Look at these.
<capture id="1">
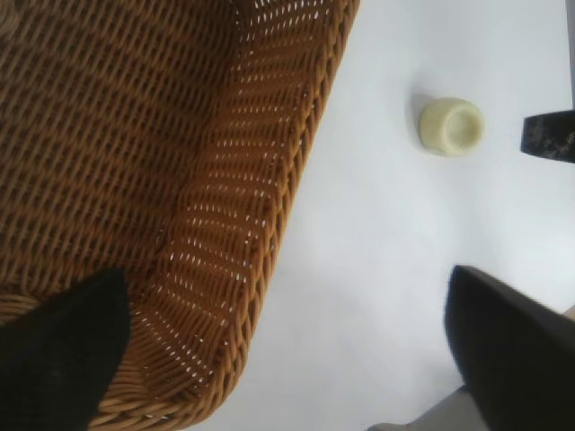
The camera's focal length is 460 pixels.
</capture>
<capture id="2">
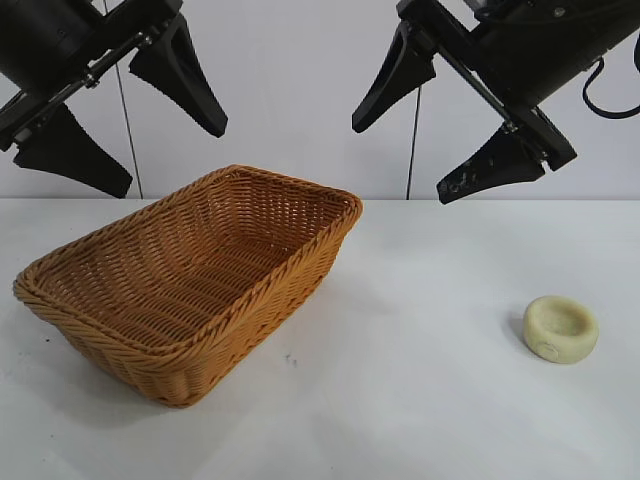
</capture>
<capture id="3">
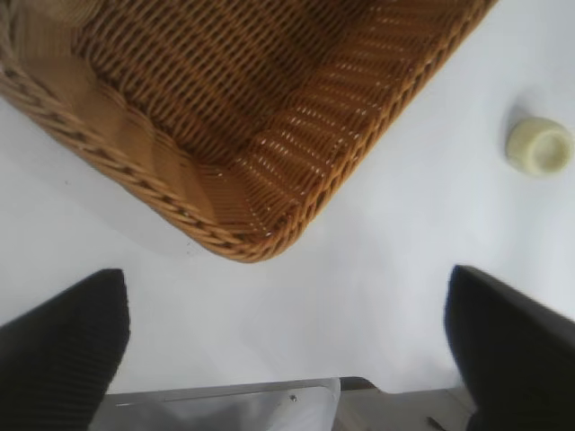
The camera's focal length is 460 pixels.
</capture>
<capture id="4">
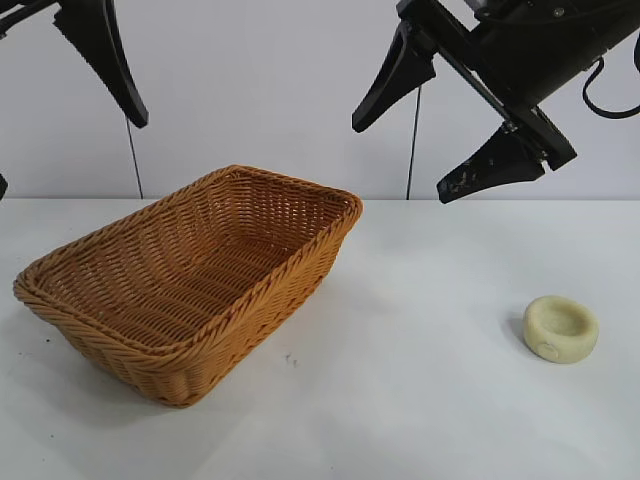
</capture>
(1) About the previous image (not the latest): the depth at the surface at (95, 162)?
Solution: The surface at (95, 162) has a depth from the camera of 213 millimetres.
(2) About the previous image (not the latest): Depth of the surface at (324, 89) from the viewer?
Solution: By my estimate, the surface at (324, 89) is 324 millimetres from the camera.
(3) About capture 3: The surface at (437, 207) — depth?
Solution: The distance from the camera to the surface at (437, 207) is 452 millimetres.
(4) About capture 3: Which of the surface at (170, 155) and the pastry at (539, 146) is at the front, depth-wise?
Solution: Of the surface at (170, 155) and the pastry at (539, 146), the lower depth value goes to the surface at (170, 155).
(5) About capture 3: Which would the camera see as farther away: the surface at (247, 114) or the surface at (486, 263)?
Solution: Checking the surface at (247, 114) against the surface at (486, 263), the farther from the camera turns out to be the surface at (486, 263).
